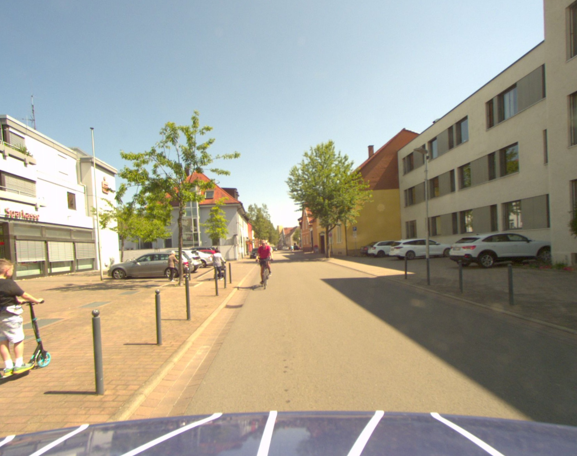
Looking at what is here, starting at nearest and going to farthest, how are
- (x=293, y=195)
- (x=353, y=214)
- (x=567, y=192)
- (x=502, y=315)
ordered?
(x=502, y=315)
(x=567, y=192)
(x=353, y=214)
(x=293, y=195)

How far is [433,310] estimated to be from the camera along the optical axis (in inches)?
300

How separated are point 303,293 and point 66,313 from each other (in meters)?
7.12

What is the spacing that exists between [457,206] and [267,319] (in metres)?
22.1

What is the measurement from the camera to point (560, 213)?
13.2 m

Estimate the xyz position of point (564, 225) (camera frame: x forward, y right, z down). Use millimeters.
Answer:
(13075, 10841, -47)

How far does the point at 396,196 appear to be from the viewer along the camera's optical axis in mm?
34679

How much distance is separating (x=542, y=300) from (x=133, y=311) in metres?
10.7

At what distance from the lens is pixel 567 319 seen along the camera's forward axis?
20.2ft

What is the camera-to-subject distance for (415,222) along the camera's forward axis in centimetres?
3463

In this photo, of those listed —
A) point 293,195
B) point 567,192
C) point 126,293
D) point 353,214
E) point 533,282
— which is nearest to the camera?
point 533,282

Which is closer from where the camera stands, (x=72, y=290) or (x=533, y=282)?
(x=533, y=282)

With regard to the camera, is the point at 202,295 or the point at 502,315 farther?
the point at 202,295

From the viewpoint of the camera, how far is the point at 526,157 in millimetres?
18212

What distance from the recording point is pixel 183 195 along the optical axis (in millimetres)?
12399

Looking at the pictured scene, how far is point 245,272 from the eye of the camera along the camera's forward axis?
2007 centimetres

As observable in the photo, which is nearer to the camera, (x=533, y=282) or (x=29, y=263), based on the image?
(x=533, y=282)

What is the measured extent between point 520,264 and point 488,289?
8.15 metres

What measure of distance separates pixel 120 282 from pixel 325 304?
12.3 meters

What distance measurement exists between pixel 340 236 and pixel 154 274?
24.9 m

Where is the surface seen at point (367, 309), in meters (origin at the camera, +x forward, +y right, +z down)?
(7.84, 1.95, 2.06)

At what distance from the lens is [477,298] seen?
27.9ft

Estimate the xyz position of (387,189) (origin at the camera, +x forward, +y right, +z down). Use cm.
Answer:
(3465, 1035, -395)
